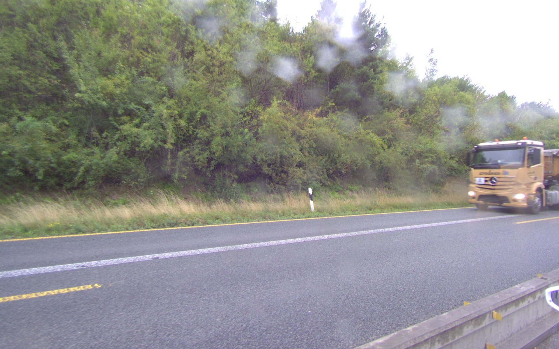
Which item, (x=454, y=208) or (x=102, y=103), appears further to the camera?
(x=454, y=208)

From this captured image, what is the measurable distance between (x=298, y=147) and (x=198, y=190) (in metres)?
5.82

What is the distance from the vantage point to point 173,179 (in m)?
11.3

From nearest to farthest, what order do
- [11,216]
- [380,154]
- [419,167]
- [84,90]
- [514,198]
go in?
[11,216] → [84,90] → [514,198] → [380,154] → [419,167]

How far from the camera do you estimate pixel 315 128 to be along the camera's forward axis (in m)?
15.6

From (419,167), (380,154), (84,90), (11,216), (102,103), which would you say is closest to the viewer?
(11,216)

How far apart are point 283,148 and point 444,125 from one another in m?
21.8

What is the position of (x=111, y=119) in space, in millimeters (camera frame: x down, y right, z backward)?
(-2007, -6259, -10566)

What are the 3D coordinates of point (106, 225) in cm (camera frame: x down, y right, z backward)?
(125, -464, -759)

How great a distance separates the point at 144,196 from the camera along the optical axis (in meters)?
10.9

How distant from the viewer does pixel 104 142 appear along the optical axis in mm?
12349

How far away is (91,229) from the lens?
23.7ft

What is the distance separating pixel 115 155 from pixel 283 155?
6918mm

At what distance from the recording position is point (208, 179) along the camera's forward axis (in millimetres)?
12973

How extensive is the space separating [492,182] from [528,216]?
358 cm

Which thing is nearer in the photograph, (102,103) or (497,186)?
(102,103)

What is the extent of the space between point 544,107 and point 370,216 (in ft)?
310

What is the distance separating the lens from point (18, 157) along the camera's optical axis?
847cm

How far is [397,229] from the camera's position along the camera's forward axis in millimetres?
7963

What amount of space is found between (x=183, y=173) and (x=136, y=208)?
119 inches

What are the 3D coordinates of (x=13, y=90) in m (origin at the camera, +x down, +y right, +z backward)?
(-3.26, -10.51, -11.24)

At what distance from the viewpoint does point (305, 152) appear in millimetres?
15139

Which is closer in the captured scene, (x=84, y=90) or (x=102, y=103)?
(x=84, y=90)
